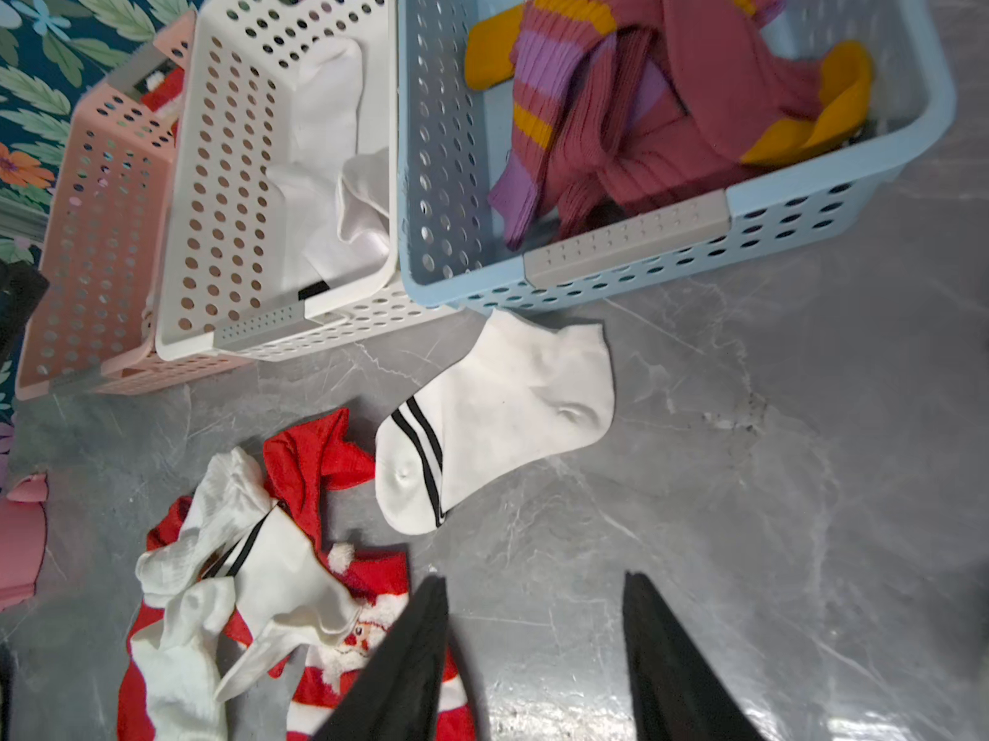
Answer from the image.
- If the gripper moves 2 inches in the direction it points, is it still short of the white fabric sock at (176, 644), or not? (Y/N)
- Y
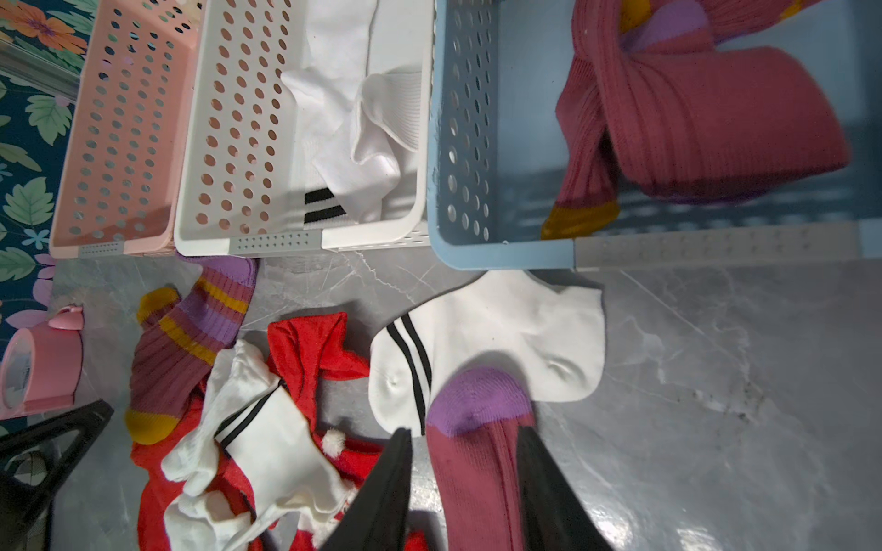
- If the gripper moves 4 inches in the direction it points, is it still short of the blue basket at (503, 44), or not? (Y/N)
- Y
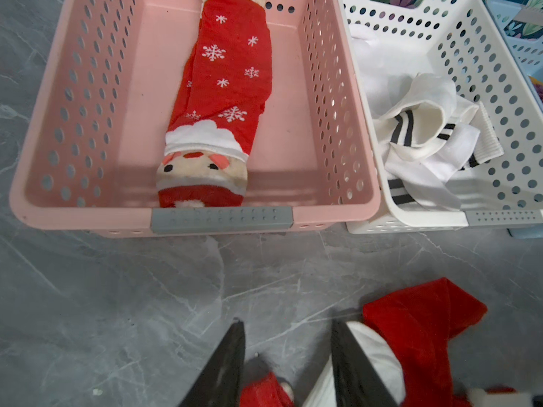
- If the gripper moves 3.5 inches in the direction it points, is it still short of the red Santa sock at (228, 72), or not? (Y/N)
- Y
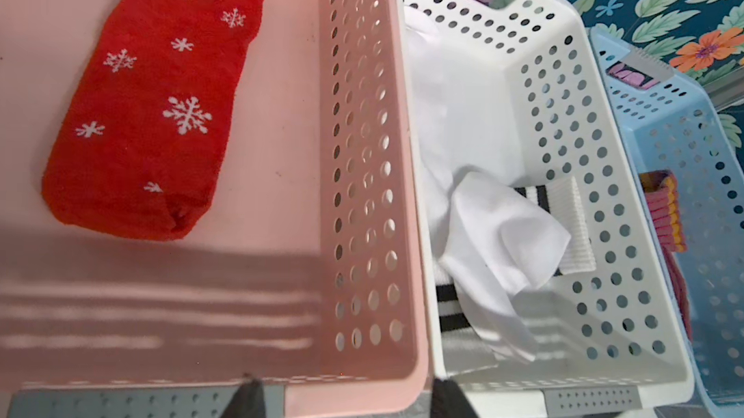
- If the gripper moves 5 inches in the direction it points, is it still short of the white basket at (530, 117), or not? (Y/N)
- Y
